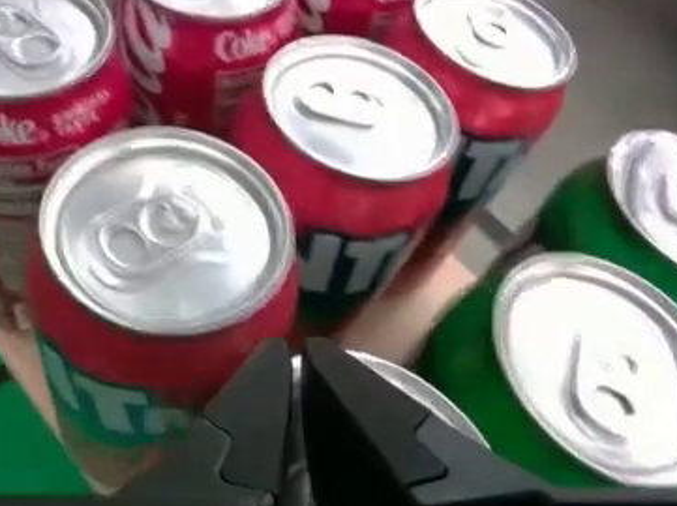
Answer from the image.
Tell me the width of the silver lid at 165,222 in the real world.
53 mm.
In terms of distance to the camera, which is greater: the silver lid at 165,222 or the green can at 661,207?
The green can.
